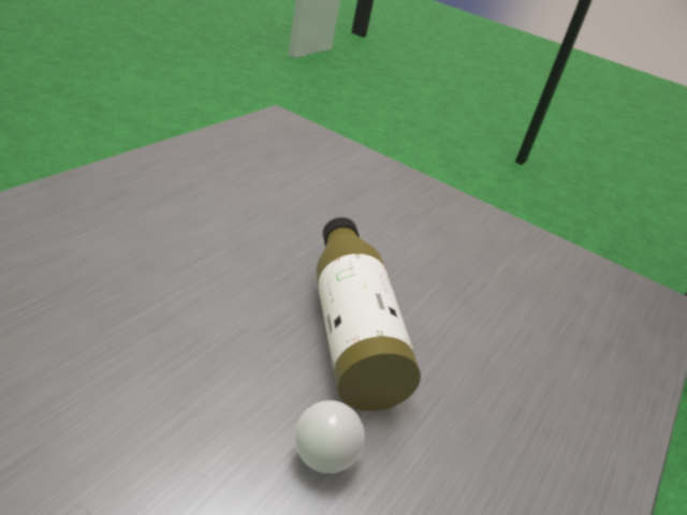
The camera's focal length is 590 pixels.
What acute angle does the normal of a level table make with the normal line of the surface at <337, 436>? 37 deg
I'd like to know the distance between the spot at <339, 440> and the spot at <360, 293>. 11.0 centimeters
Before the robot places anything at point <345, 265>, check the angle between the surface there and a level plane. 28 deg
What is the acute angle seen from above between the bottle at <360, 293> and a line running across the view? 81 deg
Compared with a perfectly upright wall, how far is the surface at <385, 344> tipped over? 89 deg
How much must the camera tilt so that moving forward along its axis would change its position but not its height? 35 deg
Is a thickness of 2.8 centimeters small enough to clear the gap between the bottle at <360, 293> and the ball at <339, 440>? no
